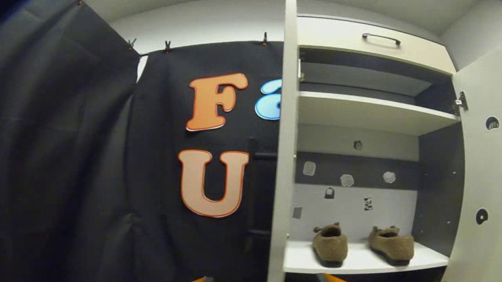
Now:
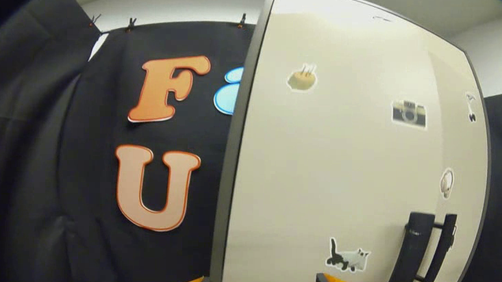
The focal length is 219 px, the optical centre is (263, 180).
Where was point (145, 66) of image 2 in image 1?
[192, 84]
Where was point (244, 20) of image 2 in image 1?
[266, 38]
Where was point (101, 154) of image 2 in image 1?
[165, 159]
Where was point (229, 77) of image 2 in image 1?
[264, 89]
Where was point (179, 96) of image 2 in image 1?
[227, 107]
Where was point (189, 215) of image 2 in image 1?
[244, 201]
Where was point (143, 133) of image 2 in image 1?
[200, 139]
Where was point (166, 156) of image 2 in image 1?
[222, 155]
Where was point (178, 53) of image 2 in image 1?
[217, 72]
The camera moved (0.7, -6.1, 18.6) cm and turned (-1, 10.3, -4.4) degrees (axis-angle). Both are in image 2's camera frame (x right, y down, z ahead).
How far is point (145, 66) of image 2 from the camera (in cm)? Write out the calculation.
Same point in image 1: (192, 84)
Lens distortion: too large to triangulate
Estimated depth: about 70.8 cm
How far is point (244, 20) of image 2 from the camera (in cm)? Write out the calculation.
Same point in image 1: (266, 38)
Lens distortion: too large to triangulate
Estimated depth: about 79.2 cm
